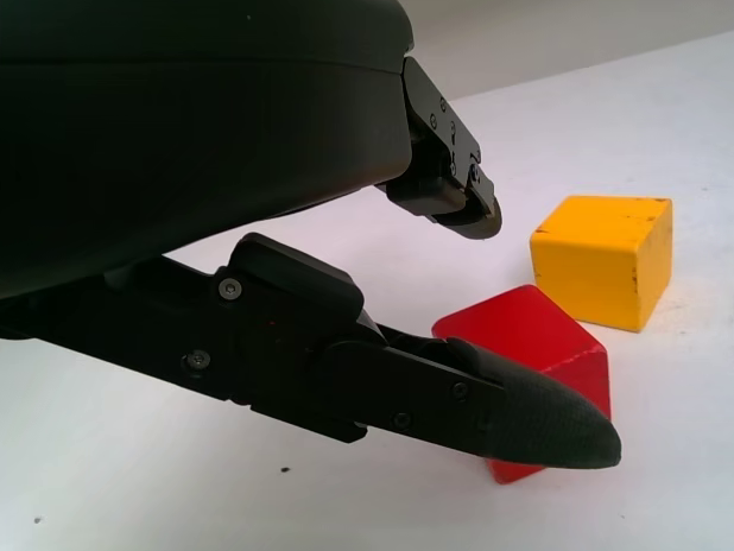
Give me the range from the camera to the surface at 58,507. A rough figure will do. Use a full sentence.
Seen from the camera, the surface at 58,507 lies at a depth of 23 centimetres.

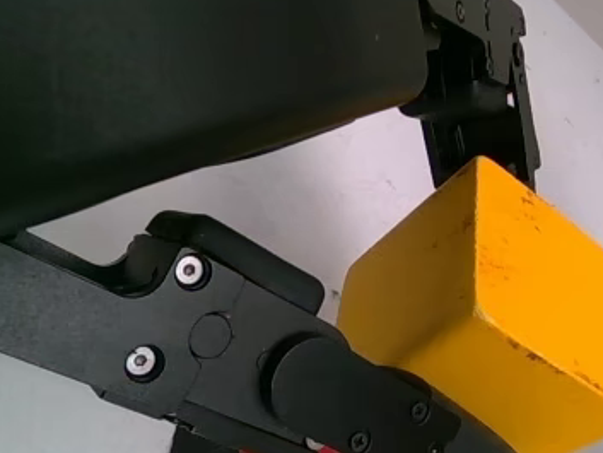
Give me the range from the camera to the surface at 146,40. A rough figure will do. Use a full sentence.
Seen from the camera, the surface at 146,40 lies at a depth of 6 centimetres.

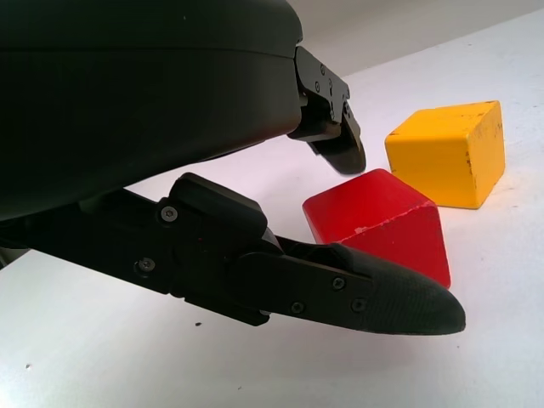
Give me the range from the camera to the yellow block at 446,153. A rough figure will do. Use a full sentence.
Seen from the camera, the yellow block at 446,153 lies at a depth of 17 centimetres.

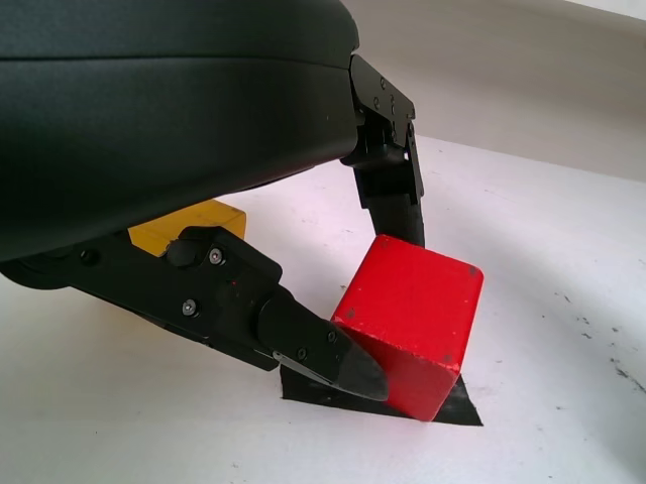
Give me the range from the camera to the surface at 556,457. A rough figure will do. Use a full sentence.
Seen from the camera, the surface at 556,457 lies at a depth of 18 centimetres.

